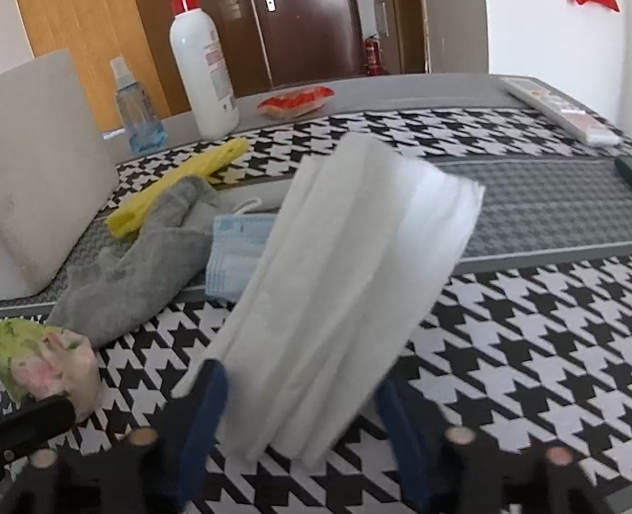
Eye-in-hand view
Okay, the white power strip at [561, 109] versus the houndstooth counter at [558, 335]: which one's closer to the camera? the houndstooth counter
How far does the surface at [38, 54] lie from the point of view of this shot, in mm? 1011 mm
How far away from the viewer does the surface at [521, 396] sit, in mm? 108 mm
Find the distance between the surface at [465, 348] and the camera. Report lengths in mm. 130 mm
Could you figure out which of the surface at [560, 463] and the surface at [432, 169] is farther away? the surface at [432, 169]
Depth reading at the surface at [230, 39], in mm? 2174 mm
